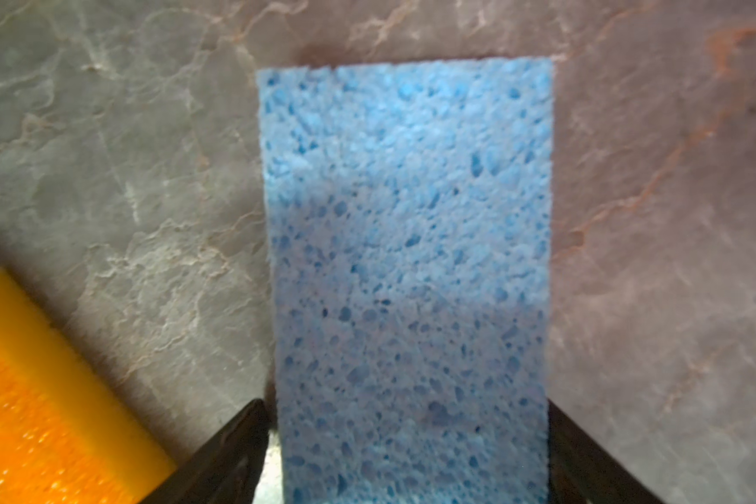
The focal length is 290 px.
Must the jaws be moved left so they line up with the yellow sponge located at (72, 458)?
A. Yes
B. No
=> A
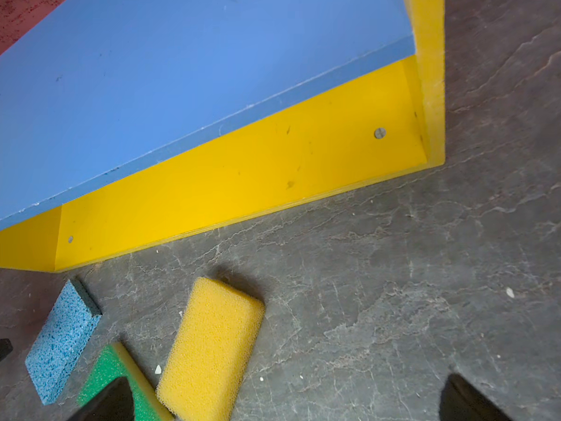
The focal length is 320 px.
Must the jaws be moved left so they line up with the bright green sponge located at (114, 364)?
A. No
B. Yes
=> B
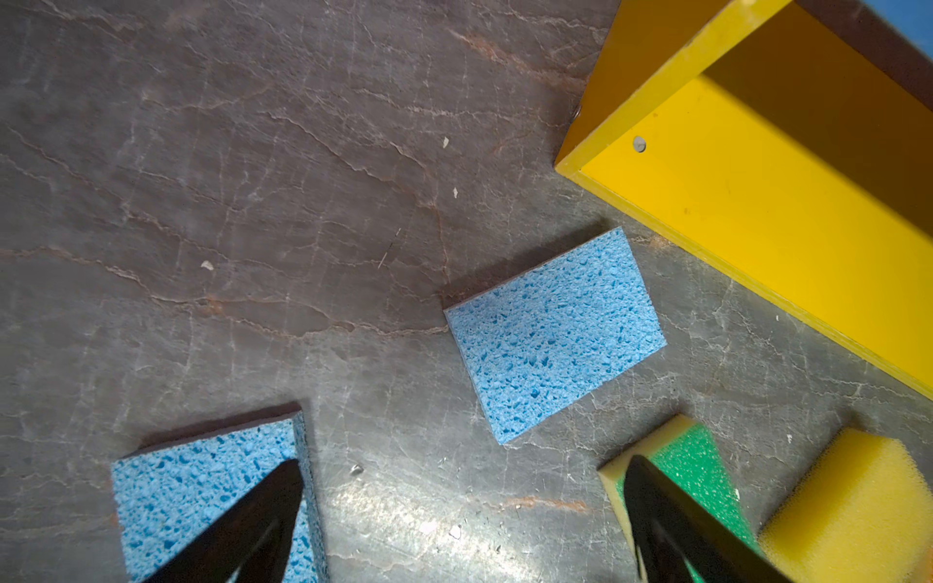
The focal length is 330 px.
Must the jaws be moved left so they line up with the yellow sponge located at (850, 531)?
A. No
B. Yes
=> A
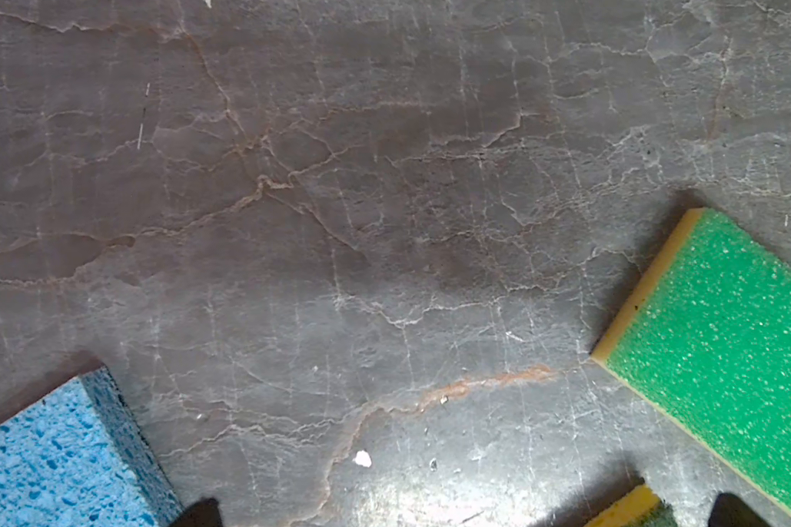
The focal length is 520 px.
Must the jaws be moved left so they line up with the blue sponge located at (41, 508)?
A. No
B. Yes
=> B
